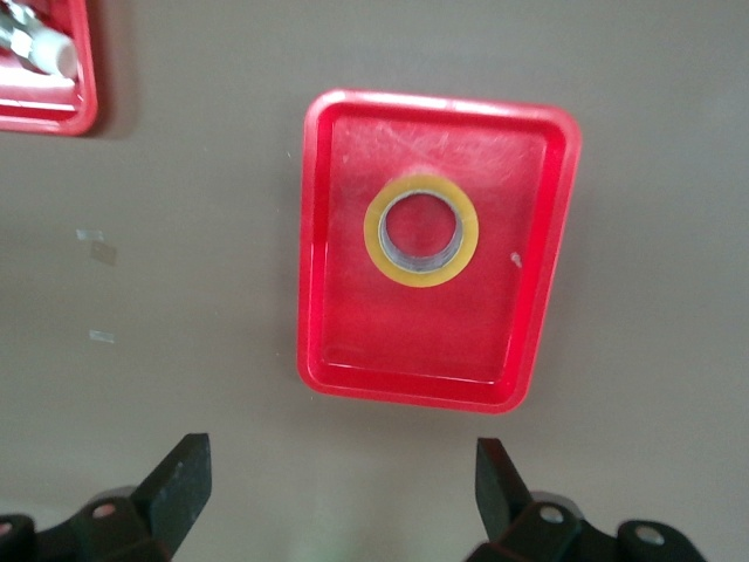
Operator: Is the tape at (x=420, y=231) to the gripper's left or to its right?
Robot: right
Operator: The tape at (x=420, y=231): how far in front of the fingers, along the direction the hand points?
Robot: 13.4 inches
Operator: What up/down adjustment of the end effector, in its own frame, centers it on the tape at (x=420, y=231)?
Robot: 3.0 inches up
